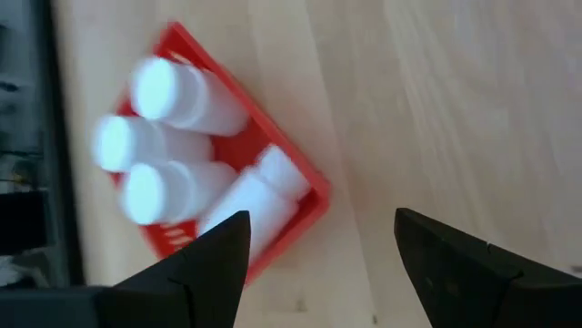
Does reaching the round white cap at x=155, y=83 mean moving the hand left or right? Tell me briefly.

The answer is left.

Quick one: depth of the round white cap at x=155, y=83? A rough figure will do. Tell me briefly.

Its depth is about 161 millimeters.

What is the projected distance from the fingertips to the red basket at x=237, y=149 along the approach direction? A rough figure will do. Tell me briefly.

Estimated 116 millimeters.

In the hand cam, gripper up or down to aim squarely at the round white cap at x=155, y=83? Tell me briefly.

Direction: up.

